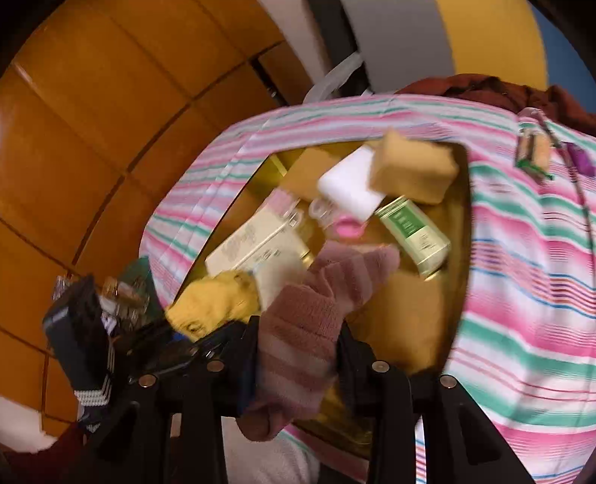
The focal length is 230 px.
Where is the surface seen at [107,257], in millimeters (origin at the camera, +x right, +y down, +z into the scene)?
(-653, 36, 597)

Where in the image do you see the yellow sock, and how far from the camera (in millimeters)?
(211,299), 171 millimeters

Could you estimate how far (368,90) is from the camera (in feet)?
2.782

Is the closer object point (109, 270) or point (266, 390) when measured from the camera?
point (266, 390)

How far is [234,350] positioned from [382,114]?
1.346 feet

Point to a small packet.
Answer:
[534, 152]

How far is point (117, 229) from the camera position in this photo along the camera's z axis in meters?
0.617

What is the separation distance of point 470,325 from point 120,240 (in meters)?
0.900

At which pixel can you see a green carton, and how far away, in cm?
(414,231), 17.4 cm

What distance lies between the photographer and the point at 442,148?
6.97 inches

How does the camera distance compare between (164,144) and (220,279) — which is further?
(164,144)

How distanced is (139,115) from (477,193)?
0.931 metres

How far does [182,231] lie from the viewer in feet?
1.444

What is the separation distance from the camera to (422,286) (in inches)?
6.97

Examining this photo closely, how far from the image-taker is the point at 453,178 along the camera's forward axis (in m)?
0.177

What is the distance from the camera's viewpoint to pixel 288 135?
1.479 feet

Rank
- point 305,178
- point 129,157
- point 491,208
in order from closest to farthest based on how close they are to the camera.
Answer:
1. point 491,208
2. point 305,178
3. point 129,157

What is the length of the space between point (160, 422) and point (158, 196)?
85.2 centimetres

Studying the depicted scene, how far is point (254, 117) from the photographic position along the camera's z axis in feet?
2.119

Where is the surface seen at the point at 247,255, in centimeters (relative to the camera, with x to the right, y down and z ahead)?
(-4.8, 1.2, 21.7)

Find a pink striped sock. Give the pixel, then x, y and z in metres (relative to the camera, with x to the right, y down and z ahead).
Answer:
(309, 318), at (0.005, 0.034, 0.099)
